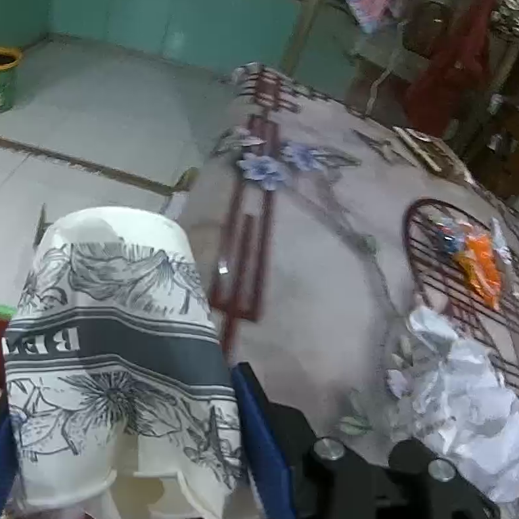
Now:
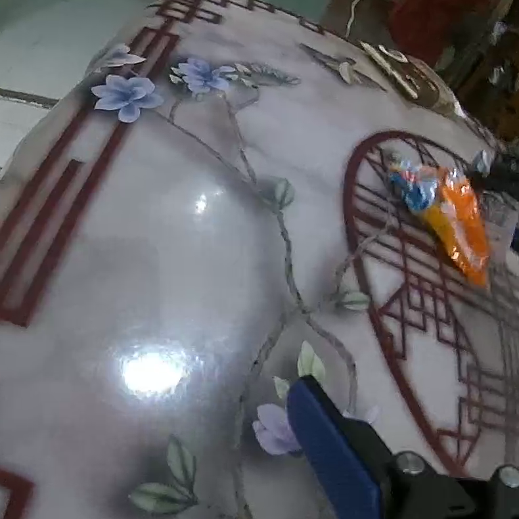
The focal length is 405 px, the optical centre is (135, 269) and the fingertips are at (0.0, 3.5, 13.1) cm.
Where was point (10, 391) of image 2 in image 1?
[255, 363]
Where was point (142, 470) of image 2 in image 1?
[339, 408]
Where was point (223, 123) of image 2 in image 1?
[325, 193]
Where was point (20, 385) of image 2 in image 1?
[260, 359]
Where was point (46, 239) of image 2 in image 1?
[250, 267]
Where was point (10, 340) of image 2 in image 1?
[248, 331]
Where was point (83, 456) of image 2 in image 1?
[306, 401]
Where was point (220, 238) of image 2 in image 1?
[345, 272]
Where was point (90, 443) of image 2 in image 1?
[308, 393]
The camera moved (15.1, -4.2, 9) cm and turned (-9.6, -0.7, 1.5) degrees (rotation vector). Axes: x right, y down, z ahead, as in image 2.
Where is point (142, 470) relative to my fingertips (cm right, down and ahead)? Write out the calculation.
Same point in image 1: (339, 408)
Lens distortion: too large to triangulate
Estimated depth: about 17.7 cm
Right of the camera: about 0.3 cm
Down from the camera: about 9.6 cm
From the fingertips = (right, down, depth) - fingertips = (0.3, 9.6, 17.7) - (0.0, 3.5, 13.1) = (0.3, 6.1, 4.6) cm
Is that point where the fingertips would close? no
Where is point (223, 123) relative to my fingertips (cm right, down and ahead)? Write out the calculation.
Same point in image 1: (325, 193)
Lens distortion: too large to triangulate
Estimated depth: about 31.7 cm
Right of the camera: about 7.3 cm
Down from the camera: about -12.2 cm
From the fingertips = (right, down, depth) - fingertips = (7.3, -12.2, 31.7) - (0.0, 3.5, 13.1) = (7.3, -15.7, 18.6) cm
Is that point where the fingertips would close? no
